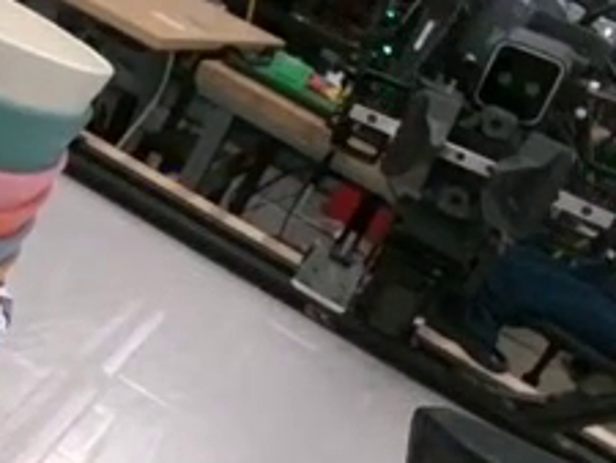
greater camera distance (pixel column 521, row 173, pixel column 143, row 458)	pixel column 521, row 173
3D dist pixel column 557, row 291 to pixel column 193, row 72 (inches)	49.1
estimated depth of pixel column 264, row 102 (inches)	90.2
extra camera distance pixel column 357, row 236 compared to pixel column 395, row 94 (inches)	8.3
pixel column 193, row 72 z-depth (inches)	94.0
